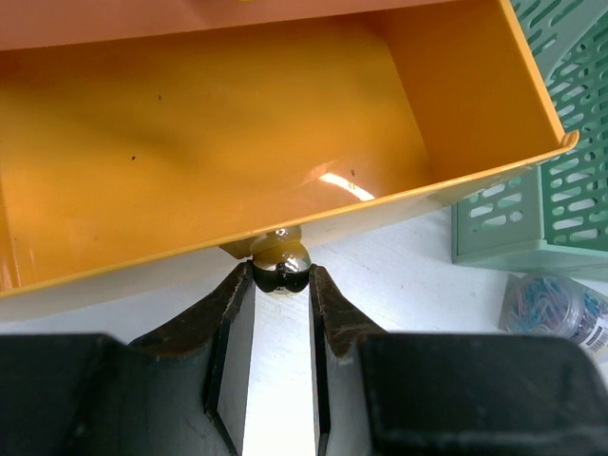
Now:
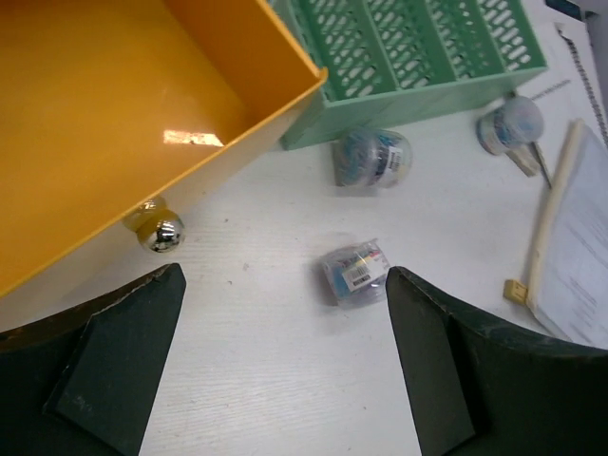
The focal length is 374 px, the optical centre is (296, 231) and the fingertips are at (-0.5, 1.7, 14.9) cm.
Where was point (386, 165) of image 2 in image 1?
[584, 339]
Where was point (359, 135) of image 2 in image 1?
[556, 284]
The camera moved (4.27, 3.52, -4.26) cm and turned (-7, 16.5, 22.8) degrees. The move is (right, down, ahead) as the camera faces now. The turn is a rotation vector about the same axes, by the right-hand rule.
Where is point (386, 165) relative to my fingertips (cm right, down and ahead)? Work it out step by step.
In image 1: (584, 339)
Lens distortion: small
With the camera's turn undone = (584, 339) rotated by (7, -16.5, -22.8) degrees = (448, 199)
Shift in x = 448 - 386 = 62 px
Pixels from centre = 448 - 296 = 152 px
Depth = (focal length * move right - pixels from centre * move ahead) / shift = (374 * 4.27 - 152 * (-4.26)) / 62 = (1596.98 - (-647.52)) / 62 = 2244.5 / 62 = 36.2 cm
Right of the camera = (x - centre x) * depth / focal length = (386 - 296) * 36.2 / 374 = 8.7 cm
Down from the camera = (y - centre y) * depth / focal length = (165 - 231) * 36.2 / 374 = -6.4 cm
Offset = (right, down, depth) - fingertips = (8.7, -6.4, 36.2) - (-0.5, 1.7, 14.9) = (9.2, -8.1, 21.3) cm
Between the fingers? no
